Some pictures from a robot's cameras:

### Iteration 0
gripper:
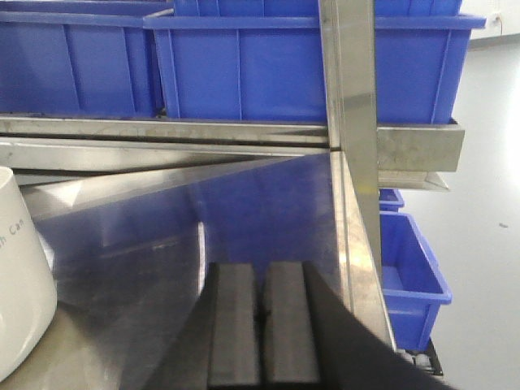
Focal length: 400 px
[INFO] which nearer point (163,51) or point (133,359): point (133,359)
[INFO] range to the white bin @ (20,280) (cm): 28.7
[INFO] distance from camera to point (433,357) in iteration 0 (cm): 96.6

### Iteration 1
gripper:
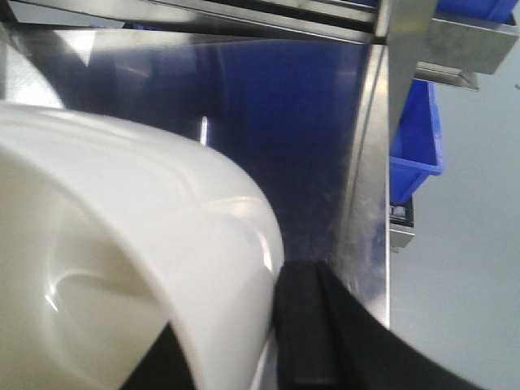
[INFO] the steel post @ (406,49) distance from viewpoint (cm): 53.3
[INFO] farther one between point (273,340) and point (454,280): point (454,280)
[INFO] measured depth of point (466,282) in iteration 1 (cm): 120.7
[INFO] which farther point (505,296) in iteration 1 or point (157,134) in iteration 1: point (505,296) in iteration 1
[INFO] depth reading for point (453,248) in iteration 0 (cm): 160.9
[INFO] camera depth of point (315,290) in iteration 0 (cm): 9.9
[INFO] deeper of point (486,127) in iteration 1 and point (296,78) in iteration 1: point (486,127) in iteration 1
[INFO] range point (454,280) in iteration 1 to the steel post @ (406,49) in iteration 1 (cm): 90.7
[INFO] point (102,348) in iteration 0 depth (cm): 27.6
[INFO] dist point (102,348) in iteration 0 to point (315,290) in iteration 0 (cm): 23.1
